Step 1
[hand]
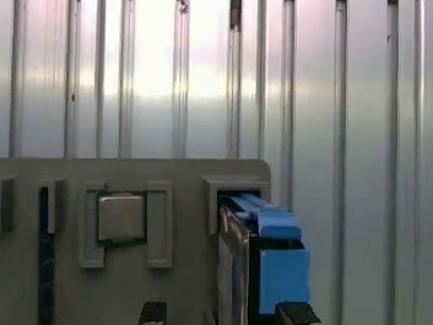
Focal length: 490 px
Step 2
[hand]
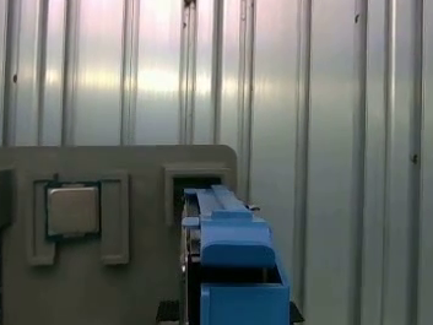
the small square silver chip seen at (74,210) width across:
0.032 m
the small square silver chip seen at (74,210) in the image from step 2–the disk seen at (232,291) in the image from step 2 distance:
0.216 m
